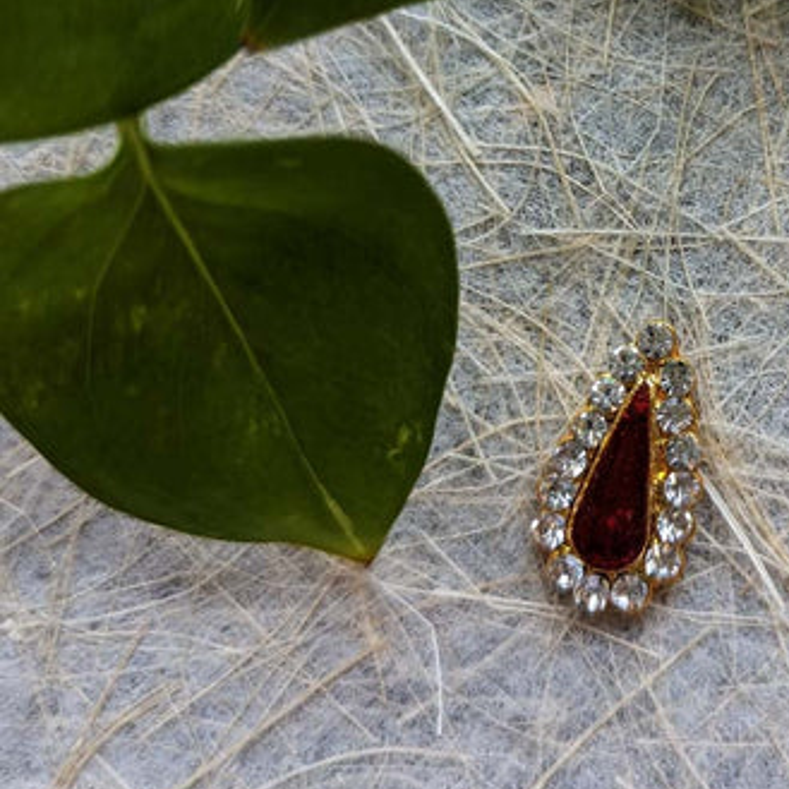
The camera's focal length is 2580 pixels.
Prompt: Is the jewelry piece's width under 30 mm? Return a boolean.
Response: true

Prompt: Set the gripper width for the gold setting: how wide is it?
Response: about 12 mm

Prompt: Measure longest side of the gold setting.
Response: about 23 mm

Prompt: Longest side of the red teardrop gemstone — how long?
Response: about 14 mm

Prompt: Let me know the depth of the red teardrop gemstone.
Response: about 197 mm

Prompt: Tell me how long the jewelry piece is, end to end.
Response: about 23 mm

